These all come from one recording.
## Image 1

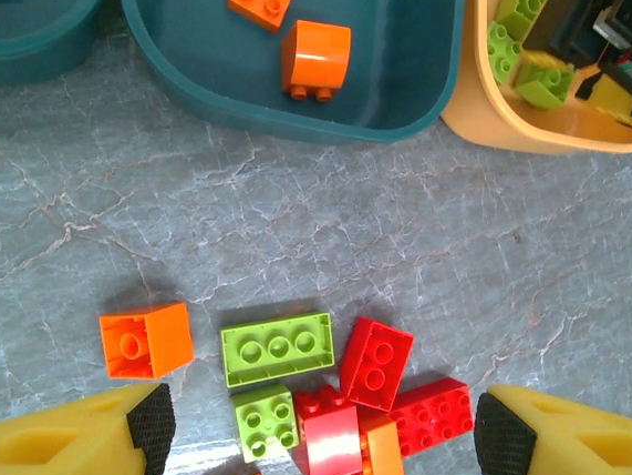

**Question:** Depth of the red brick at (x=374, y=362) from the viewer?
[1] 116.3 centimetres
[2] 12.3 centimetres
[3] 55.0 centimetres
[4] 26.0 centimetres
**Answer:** 4

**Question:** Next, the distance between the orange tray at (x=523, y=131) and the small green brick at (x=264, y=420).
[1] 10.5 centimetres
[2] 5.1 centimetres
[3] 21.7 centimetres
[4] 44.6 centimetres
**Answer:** 3

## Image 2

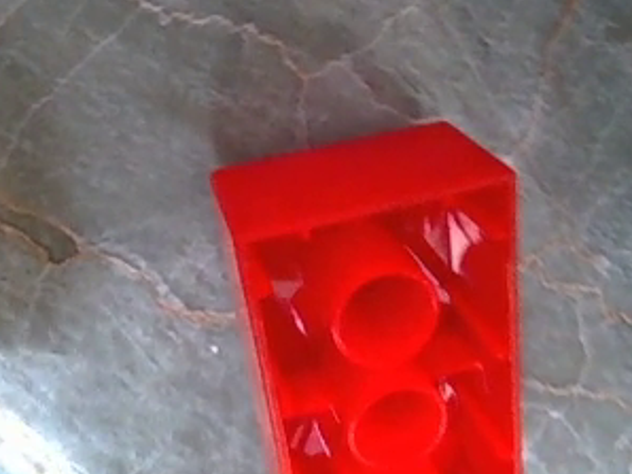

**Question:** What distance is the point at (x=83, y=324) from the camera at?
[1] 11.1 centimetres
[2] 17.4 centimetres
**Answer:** 1

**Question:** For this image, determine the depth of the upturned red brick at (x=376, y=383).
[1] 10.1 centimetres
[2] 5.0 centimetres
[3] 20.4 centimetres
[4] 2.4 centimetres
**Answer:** 1

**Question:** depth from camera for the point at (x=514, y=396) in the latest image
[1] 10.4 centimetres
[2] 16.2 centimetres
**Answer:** 1

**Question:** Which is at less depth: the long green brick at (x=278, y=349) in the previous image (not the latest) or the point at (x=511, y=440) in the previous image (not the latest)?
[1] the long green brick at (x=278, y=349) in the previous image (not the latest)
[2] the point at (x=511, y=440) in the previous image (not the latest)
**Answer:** 2

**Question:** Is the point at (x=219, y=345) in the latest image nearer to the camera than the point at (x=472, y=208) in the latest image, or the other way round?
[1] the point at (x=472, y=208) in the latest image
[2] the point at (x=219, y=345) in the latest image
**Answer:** 1

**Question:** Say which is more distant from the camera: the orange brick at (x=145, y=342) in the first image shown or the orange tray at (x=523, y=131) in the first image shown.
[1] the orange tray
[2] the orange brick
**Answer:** 1

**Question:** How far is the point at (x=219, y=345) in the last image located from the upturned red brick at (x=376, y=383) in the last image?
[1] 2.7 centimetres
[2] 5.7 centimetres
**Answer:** 1

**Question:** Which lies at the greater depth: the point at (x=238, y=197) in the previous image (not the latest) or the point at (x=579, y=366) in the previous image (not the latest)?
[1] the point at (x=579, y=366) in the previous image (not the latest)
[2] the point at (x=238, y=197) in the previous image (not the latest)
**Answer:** 1

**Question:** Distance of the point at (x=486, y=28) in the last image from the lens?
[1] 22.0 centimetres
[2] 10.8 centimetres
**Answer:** 2

